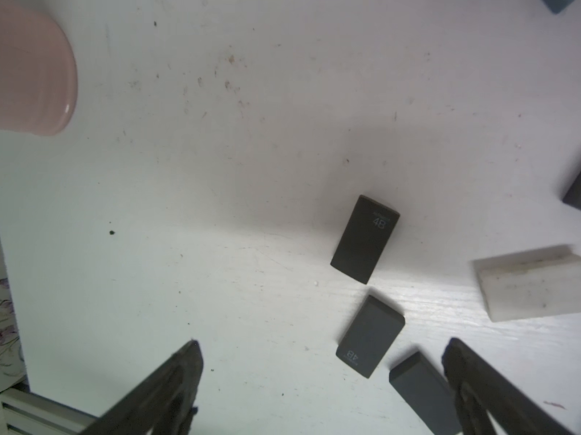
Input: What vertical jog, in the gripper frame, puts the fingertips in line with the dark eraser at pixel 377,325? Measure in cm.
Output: down 3.4 cm
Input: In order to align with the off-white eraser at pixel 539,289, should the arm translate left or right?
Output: right
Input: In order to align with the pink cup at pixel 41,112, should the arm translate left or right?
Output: left
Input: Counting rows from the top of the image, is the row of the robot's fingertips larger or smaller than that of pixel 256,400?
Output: smaller
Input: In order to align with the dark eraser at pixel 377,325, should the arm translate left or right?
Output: right
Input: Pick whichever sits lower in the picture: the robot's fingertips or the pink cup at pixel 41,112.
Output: the robot's fingertips
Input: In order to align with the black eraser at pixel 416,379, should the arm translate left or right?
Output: right
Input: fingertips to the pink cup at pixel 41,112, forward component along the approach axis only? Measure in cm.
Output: roughly 13.7 cm
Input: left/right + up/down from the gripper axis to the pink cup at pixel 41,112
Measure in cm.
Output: left 21.6 cm, up 6.9 cm
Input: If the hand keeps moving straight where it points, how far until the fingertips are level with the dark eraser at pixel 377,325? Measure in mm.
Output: roughly 41 mm
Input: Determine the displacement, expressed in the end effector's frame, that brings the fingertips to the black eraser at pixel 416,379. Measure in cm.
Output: right 5.5 cm, down 6.0 cm, forward 2.6 cm
